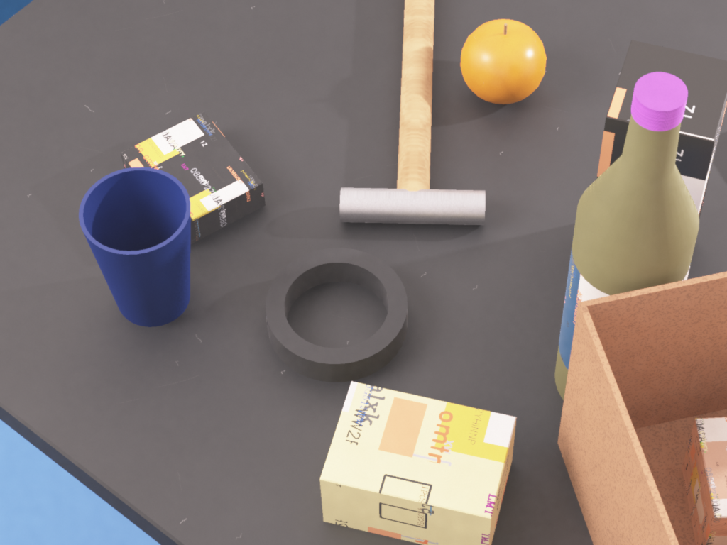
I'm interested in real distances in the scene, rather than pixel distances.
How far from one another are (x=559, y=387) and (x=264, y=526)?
9.10 inches

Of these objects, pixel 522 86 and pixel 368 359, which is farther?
pixel 522 86

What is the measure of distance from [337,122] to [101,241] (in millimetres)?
242

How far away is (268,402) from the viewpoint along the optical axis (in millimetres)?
1154

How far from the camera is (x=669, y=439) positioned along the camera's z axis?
3.691 ft

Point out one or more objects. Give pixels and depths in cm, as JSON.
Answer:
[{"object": "hammer", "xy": [414, 146], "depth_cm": 125.9}]

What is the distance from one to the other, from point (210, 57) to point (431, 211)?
25.8cm

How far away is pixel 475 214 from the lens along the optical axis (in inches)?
48.23

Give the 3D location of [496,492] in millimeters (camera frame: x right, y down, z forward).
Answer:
(85, 142, 1040)

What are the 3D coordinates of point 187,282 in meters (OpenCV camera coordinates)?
(-0.128, 0.007, 1.181)

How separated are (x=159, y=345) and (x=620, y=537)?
37.4 centimetres

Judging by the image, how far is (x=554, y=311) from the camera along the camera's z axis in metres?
1.195

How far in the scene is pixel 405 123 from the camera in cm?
127.6

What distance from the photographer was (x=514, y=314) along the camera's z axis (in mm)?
1194

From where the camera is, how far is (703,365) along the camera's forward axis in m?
1.082

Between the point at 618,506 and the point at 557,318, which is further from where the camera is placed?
the point at 557,318

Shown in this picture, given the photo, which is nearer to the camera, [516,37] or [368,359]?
[368,359]

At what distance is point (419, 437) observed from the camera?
1065 millimetres
